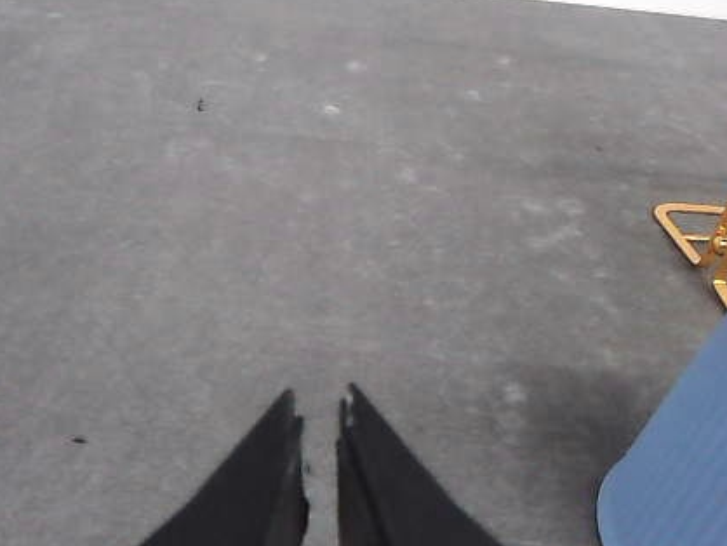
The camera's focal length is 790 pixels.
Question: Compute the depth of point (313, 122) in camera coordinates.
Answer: Roughly 17.7 in

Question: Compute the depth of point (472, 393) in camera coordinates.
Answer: Roughly 11.5 in

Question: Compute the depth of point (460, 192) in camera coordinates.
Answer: Roughly 16.1 in

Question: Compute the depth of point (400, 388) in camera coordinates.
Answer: Roughly 11.4 in

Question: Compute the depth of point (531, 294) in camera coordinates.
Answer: Roughly 13.7 in

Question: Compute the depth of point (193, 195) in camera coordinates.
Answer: Roughly 14.6 in

